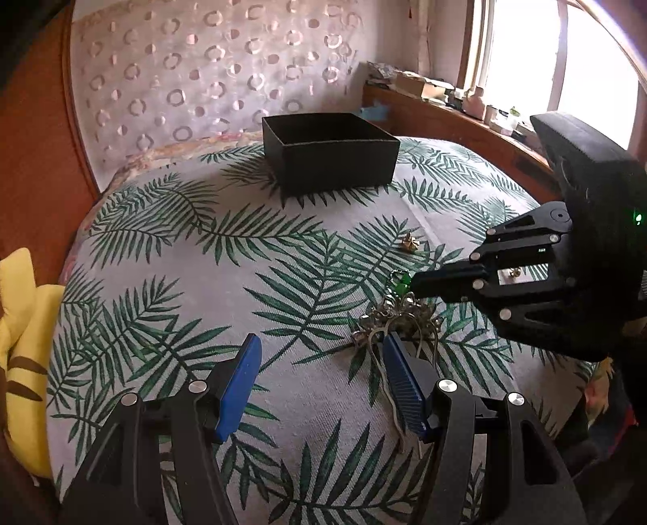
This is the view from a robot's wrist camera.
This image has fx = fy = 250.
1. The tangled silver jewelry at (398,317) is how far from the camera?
5.9 inches
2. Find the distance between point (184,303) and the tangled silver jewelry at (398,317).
5.7 inches
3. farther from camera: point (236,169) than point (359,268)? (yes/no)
Yes
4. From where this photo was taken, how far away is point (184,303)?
6.1 inches
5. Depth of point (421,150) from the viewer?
14.6 inches
